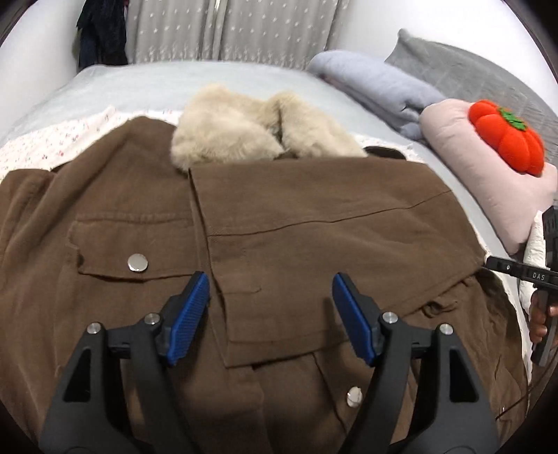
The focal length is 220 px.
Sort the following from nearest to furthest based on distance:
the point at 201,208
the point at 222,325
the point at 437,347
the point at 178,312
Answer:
the point at 437,347
the point at 178,312
the point at 222,325
the point at 201,208

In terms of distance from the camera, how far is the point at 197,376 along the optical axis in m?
0.089

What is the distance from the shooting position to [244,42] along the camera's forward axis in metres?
1.389

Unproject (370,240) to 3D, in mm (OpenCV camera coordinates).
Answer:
(85, 13, 171)

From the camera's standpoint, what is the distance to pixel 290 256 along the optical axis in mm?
147

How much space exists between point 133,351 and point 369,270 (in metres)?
0.157

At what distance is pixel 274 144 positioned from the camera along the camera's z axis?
9.52 inches

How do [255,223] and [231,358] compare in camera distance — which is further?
[255,223]

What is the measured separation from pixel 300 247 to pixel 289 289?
3.4 centimetres

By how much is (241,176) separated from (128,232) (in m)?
0.108

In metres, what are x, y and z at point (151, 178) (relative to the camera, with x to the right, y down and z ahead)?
(-0.118, -0.045, 0.184)

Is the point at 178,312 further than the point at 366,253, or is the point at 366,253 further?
the point at 366,253

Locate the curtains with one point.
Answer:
(223,27)

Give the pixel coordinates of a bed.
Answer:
[243,75]

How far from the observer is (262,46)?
4.703 feet

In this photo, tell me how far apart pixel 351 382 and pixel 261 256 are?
102 mm

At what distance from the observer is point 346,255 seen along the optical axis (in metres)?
0.155

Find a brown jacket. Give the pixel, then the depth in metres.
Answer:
(314, 223), 0.168 metres

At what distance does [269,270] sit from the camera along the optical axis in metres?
0.137

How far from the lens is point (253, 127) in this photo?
236mm
